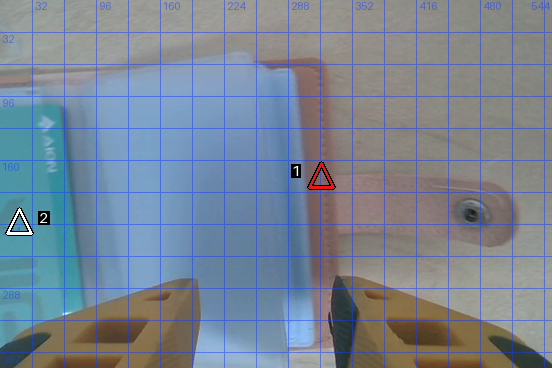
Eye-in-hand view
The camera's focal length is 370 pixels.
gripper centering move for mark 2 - left: 3.3 inches, up: 0.0 inches
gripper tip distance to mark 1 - 2.0 inches
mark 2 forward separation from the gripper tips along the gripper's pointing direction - 1.2 inches
